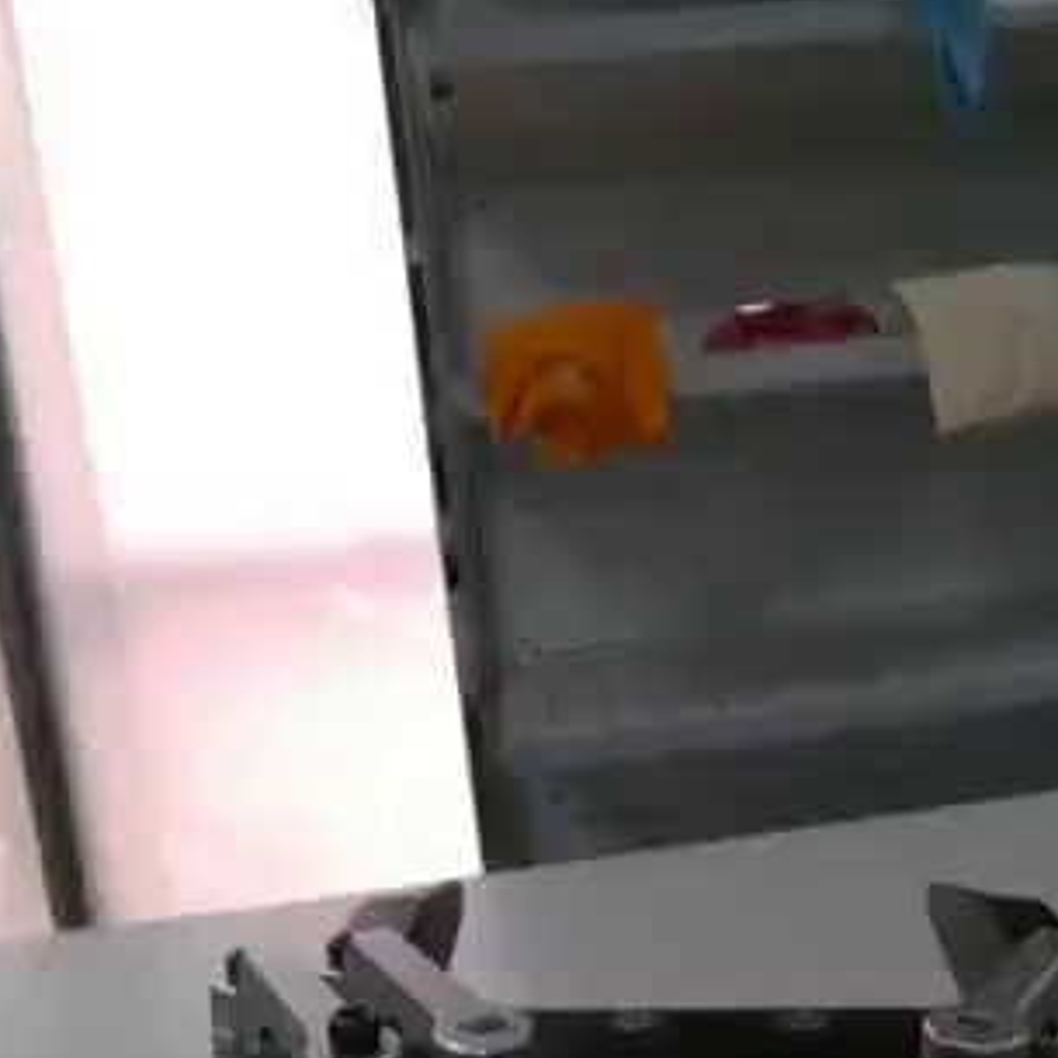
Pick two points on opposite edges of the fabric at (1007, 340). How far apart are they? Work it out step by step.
Physical size ≈ 15.4 cm
Edges: (991, 269), (1025, 414)
Apparent size = √((1025 − 991)² + (414 − 269)²) = 149 px
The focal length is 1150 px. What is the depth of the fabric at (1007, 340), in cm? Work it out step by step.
Depth = focal length × physical size / apparent size = 1150 × 15.4 / 149 = 118.9 cm
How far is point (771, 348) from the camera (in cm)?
121.4
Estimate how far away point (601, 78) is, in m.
1.212
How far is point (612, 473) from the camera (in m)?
1.528
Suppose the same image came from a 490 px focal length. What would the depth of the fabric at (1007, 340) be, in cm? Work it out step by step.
Depth = focal length × physical size / apparent size = 490 × 15.4 / 149 = 50.6 cm
